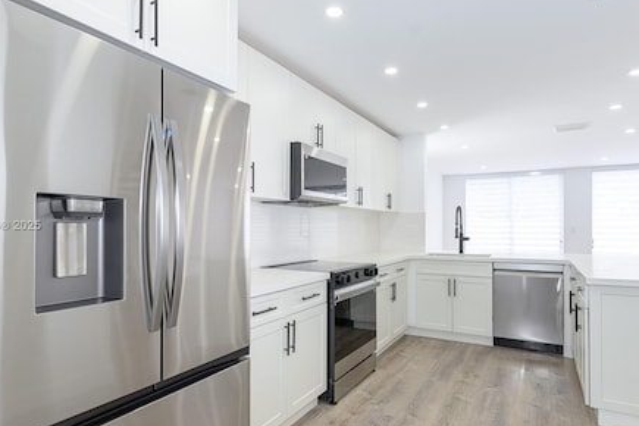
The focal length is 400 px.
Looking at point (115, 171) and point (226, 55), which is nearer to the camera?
point (115, 171)

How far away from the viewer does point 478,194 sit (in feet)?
29.6

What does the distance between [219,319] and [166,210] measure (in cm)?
50

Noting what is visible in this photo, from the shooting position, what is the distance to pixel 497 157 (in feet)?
23.1

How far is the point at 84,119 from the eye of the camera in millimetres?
1161

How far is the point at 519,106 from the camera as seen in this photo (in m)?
4.18

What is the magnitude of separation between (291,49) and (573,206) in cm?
730

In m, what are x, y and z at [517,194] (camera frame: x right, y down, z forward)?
(4.23, -0.38, 8.57)

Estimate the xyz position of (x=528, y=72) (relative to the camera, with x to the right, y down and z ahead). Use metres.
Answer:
(1.68, -1.12, 3.26)

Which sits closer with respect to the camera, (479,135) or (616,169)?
(479,135)

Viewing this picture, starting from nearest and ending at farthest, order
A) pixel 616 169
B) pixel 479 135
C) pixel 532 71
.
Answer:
pixel 532 71
pixel 479 135
pixel 616 169

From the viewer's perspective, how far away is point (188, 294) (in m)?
1.46

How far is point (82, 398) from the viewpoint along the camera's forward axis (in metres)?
1.13

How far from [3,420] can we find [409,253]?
4.52 meters

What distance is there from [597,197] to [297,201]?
285 inches

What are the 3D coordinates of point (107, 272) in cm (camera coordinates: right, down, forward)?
(-67, 19, 128)

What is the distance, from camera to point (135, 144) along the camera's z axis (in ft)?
4.26

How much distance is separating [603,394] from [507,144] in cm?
426

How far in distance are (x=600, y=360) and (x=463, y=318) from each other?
6.00 feet

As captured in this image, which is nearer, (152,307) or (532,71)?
(152,307)

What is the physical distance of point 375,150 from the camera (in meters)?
4.56

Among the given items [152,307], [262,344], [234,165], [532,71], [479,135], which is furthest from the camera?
[479,135]

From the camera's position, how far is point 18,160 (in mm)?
1015
